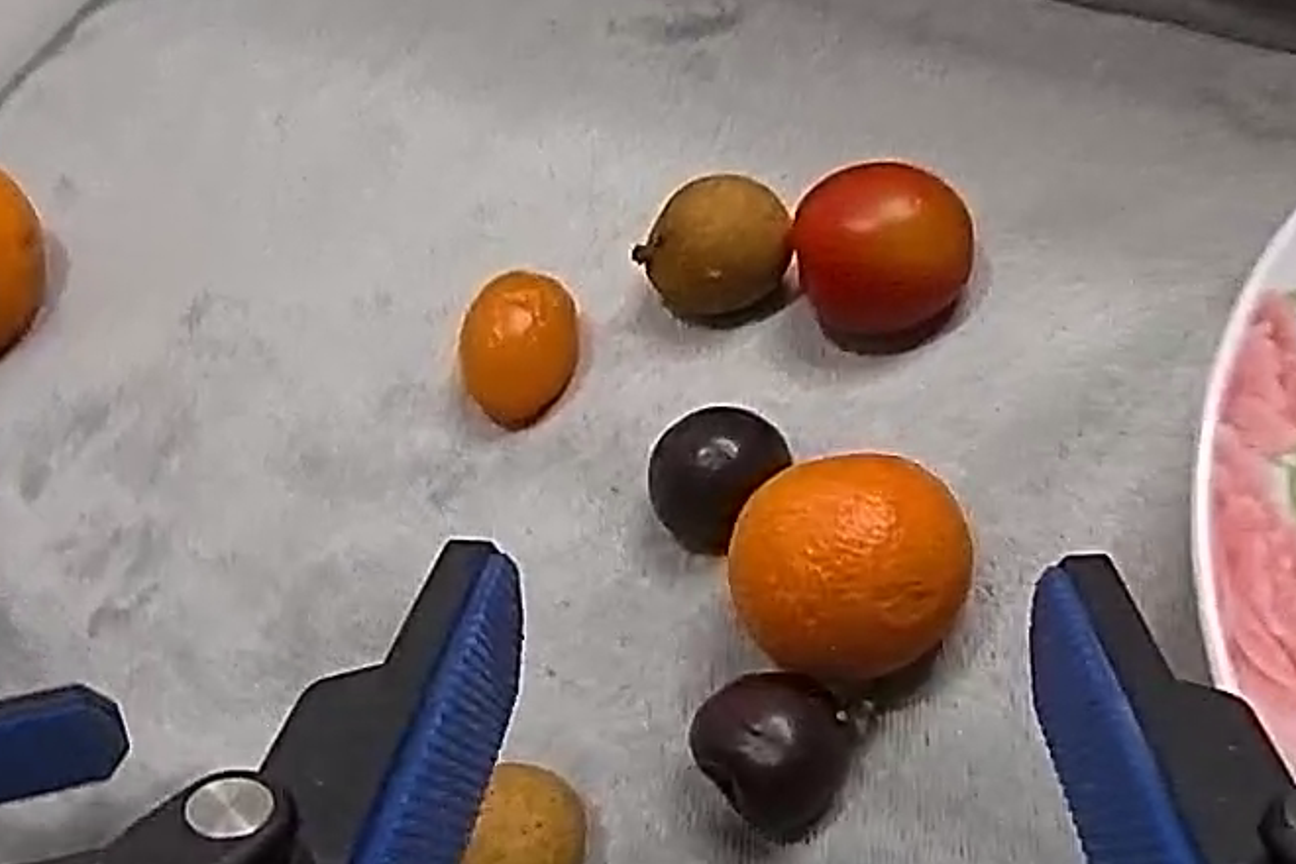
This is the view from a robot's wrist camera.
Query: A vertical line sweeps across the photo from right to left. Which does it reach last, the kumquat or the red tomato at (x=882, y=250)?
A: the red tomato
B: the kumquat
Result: B
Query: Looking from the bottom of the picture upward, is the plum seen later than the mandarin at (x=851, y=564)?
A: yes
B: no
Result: B
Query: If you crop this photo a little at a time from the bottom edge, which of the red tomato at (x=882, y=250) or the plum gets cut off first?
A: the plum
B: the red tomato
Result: A
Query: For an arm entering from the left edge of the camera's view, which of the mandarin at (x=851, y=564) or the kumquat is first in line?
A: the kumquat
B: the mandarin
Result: A
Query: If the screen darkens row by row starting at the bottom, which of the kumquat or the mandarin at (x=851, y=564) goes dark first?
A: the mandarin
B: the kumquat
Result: A
